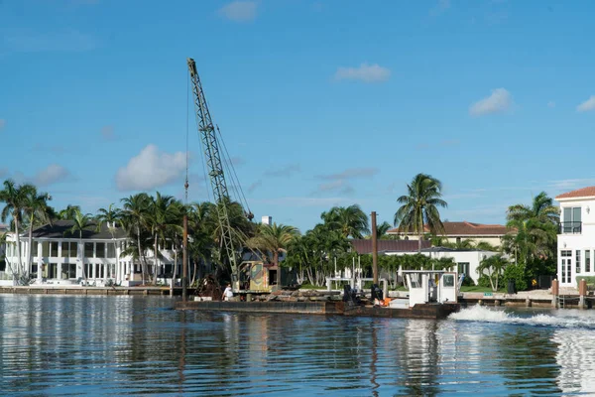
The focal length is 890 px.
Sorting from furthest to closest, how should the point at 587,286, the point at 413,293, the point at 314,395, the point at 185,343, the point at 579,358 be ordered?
the point at 587,286 → the point at 413,293 → the point at 185,343 → the point at 579,358 → the point at 314,395

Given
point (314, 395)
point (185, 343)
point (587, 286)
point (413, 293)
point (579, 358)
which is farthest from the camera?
point (587, 286)

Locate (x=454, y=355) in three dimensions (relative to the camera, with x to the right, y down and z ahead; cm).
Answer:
(513, 513, 2891)

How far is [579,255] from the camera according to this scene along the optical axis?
233 feet

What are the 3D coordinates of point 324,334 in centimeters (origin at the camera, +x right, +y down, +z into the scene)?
(118, 589, 3831)

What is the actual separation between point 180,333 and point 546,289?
1707 inches

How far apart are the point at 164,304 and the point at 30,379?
167 feet

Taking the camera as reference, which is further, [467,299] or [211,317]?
[467,299]

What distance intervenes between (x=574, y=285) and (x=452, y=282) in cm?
2441

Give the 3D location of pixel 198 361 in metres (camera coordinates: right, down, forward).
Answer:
(-3.08, 5.10, 27.69)

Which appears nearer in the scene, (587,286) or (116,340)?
(116,340)

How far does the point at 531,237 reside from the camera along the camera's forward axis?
79.6 metres

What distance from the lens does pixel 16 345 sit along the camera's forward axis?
33.7 metres

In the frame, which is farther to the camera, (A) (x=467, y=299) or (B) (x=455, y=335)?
(A) (x=467, y=299)

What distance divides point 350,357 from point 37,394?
1115 cm

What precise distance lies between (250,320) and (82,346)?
60.6 ft

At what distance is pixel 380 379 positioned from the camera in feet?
76.4

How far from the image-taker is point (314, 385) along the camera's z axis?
22297 millimetres

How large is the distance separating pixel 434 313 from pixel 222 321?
11869 mm

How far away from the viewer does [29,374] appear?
80.1 ft

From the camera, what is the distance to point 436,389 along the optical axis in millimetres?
21438

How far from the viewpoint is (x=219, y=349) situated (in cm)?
3173

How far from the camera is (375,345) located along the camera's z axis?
3288 cm
